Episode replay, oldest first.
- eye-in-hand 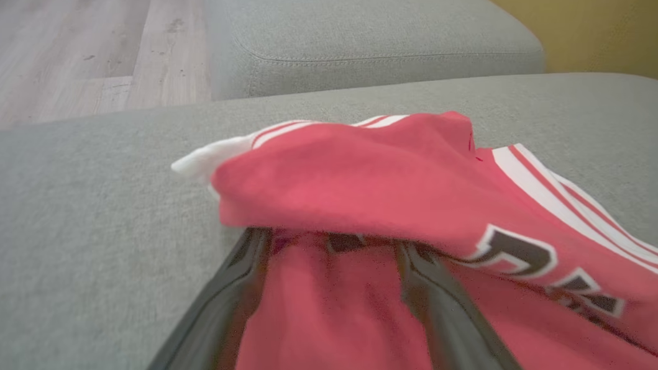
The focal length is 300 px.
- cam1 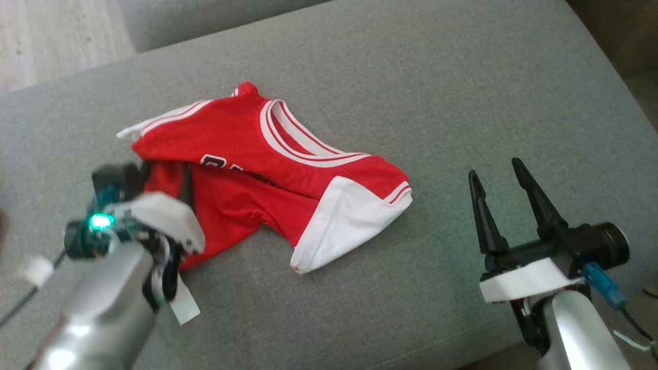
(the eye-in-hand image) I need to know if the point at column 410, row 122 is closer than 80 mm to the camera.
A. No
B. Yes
A.
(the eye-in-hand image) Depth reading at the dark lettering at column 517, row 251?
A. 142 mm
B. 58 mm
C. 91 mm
C.
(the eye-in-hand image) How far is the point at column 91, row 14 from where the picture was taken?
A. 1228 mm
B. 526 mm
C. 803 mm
A.
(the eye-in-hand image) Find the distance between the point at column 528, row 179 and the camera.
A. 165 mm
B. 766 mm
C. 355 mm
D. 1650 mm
A.
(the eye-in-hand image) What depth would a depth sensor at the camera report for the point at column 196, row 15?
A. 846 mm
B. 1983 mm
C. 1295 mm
C.
